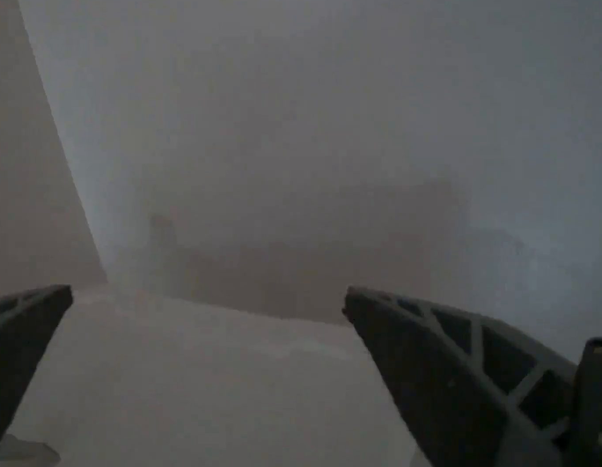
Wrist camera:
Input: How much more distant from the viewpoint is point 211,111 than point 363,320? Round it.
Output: 12 inches
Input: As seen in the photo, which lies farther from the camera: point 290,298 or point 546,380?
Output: Point 290,298
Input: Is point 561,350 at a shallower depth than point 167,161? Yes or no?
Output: Yes
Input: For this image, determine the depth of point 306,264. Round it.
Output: 18 inches
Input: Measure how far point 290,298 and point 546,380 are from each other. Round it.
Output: 17 inches
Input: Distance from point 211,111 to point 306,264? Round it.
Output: 7 inches
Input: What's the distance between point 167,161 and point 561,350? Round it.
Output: 17 inches
